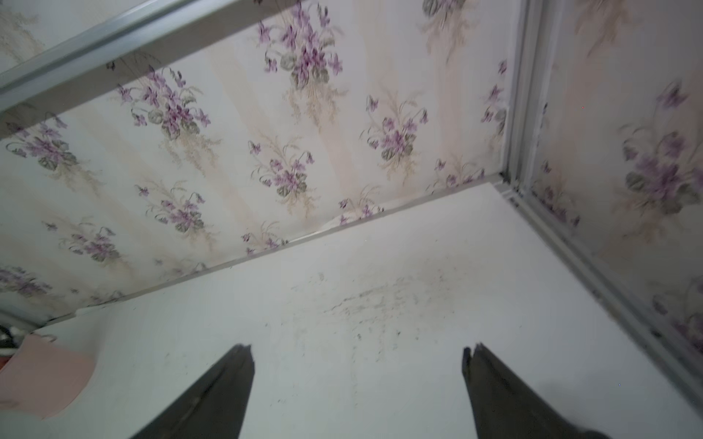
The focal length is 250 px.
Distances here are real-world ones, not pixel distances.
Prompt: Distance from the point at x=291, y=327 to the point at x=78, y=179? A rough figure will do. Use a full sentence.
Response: Between the point at x=78, y=179 and the point at x=291, y=327, the distance is 46 centimetres.

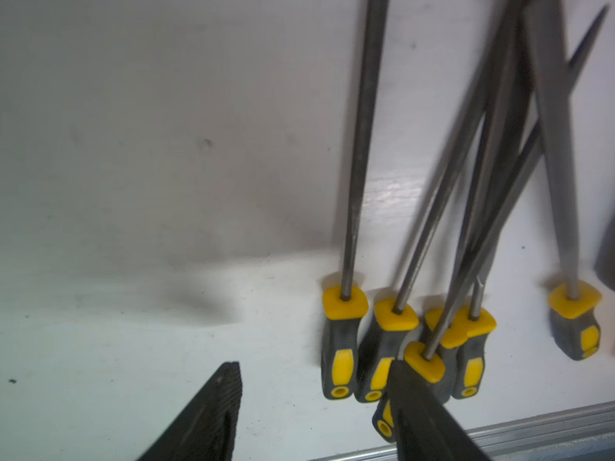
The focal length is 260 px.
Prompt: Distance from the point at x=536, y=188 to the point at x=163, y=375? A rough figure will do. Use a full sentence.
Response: Between the point at x=163, y=375 and the point at x=536, y=188, the distance is 17 centimetres.

